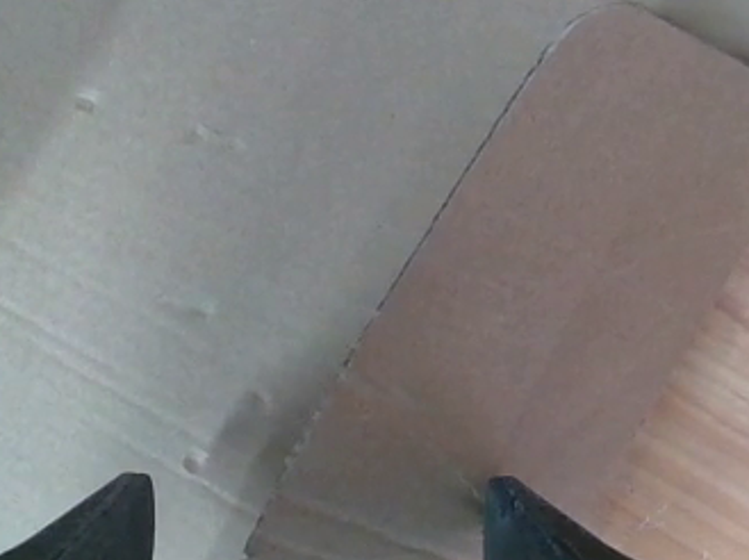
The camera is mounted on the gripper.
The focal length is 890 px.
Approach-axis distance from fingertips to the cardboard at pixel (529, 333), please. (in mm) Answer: Around 25 mm forward.
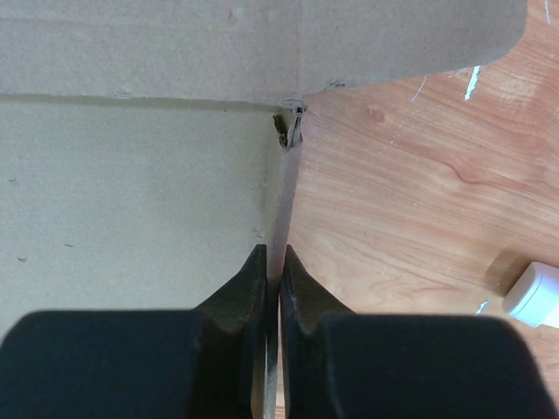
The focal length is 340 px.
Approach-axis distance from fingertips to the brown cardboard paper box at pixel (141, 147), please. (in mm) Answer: Around 29 mm forward.
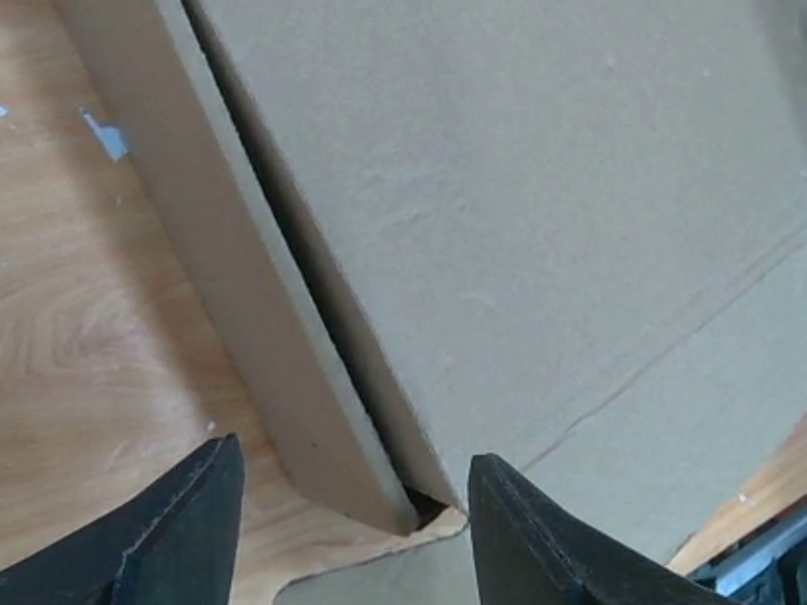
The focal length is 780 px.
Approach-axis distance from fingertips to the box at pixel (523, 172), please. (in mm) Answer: Around 81 mm forward.
